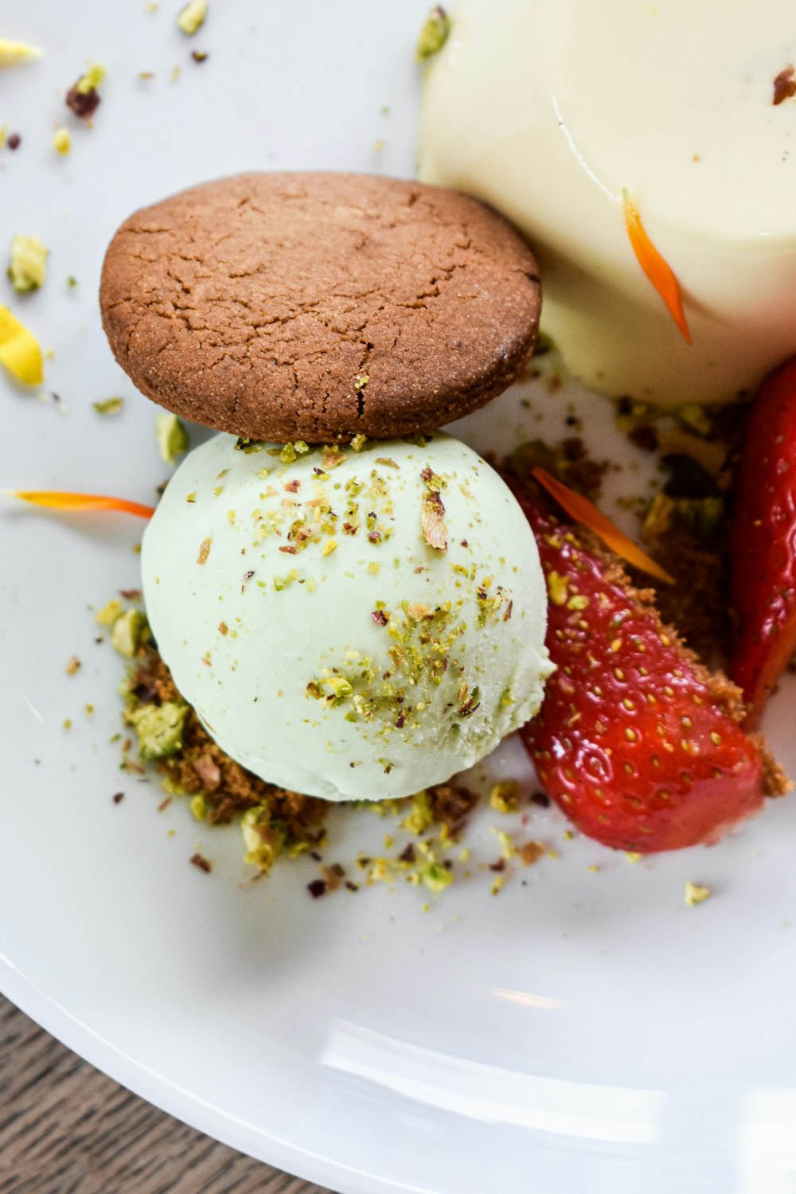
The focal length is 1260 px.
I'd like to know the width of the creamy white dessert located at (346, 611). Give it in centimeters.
4.9
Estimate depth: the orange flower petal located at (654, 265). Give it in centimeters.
15.4
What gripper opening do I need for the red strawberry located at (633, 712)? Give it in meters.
0.027
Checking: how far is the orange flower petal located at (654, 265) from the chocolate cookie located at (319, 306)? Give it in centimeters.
4.1
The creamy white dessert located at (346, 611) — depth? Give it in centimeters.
14.3
